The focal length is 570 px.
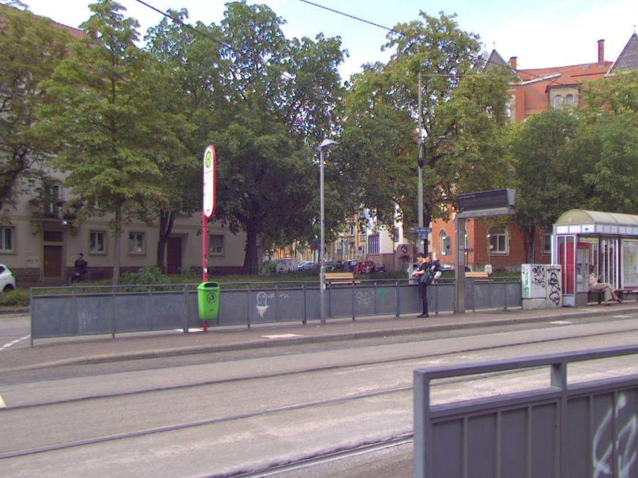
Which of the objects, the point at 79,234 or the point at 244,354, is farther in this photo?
the point at 79,234

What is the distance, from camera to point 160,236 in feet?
126

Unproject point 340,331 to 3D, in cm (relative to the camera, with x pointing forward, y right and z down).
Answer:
(1089, 42, 172)

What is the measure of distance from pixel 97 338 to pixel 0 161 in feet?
86.6

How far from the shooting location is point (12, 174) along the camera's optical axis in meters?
34.1

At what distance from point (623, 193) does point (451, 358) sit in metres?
31.5

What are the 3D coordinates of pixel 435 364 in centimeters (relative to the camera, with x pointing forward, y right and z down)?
(801, 165, 171)

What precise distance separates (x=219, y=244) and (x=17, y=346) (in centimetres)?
3679

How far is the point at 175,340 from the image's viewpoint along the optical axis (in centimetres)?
927

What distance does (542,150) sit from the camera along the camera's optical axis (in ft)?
116

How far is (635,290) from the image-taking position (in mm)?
21432

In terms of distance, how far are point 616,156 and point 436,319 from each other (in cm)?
2855

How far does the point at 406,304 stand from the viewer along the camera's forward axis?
14768 millimetres

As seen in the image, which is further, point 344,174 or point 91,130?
point 344,174

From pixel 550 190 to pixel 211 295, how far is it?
92.8 feet

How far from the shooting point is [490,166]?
33.2m

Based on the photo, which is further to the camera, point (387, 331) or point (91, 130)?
point (91, 130)

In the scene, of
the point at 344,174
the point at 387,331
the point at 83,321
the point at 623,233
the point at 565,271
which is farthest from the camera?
the point at 344,174

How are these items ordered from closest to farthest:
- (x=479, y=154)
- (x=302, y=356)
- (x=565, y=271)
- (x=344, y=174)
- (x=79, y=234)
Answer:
(x=302, y=356) → (x=565, y=271) → (x=344, y=174) → (x=479, y=154) → (x=79, y=234)

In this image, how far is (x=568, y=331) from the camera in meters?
11.6

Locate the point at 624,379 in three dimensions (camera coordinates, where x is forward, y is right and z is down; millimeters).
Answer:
(7141, 3825, 1701)

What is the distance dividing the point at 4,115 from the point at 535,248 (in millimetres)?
42422

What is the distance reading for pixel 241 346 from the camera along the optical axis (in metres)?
9.33
